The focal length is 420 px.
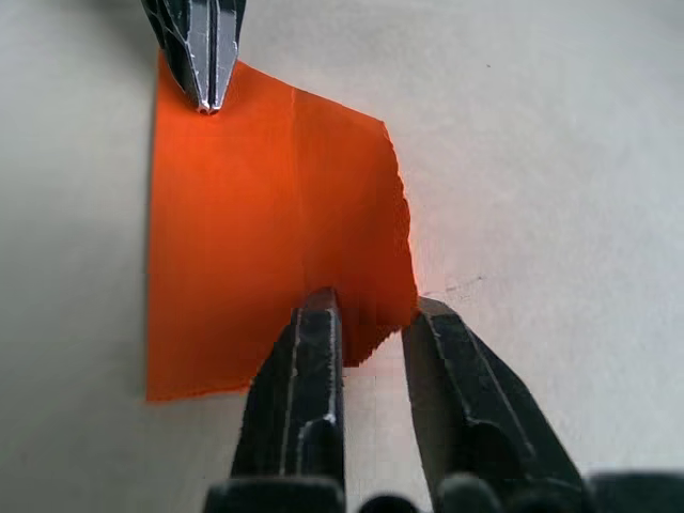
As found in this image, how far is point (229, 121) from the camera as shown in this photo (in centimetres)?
13.1

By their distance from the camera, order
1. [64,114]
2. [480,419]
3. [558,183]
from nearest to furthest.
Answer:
[480,419] → [64,114] → [558,183]

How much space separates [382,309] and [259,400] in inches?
1.81

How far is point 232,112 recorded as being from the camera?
13.3 cm

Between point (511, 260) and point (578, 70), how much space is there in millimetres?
117

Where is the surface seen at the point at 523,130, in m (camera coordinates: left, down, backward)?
(-0.067, -0.046, -0.155)

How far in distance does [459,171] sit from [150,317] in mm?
102

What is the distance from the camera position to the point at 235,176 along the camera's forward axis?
12.3cm

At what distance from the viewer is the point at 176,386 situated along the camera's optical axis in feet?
0.298

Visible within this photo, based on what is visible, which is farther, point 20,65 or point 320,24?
point 320,24

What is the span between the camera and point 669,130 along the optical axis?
0.173m

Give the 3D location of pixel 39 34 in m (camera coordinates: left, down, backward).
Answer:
(0.096, -0.069, -0.130)

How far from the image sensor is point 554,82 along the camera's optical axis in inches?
6.88

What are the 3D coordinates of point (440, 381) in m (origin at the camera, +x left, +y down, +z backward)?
(-0.016, 0.021, -0.069)

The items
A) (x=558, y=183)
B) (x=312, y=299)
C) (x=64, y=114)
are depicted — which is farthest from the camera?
(x=558, y=183)

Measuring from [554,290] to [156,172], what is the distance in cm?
11.9

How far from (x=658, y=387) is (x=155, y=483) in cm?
12.4

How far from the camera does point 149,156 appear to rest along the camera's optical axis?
0.119 m

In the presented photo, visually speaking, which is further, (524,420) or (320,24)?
(320,24)

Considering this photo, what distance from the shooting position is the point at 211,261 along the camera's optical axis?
0.108 metres

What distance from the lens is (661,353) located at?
115 mm

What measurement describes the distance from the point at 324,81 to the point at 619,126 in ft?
0.396

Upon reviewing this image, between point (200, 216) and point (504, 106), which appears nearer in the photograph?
point (200, 216)
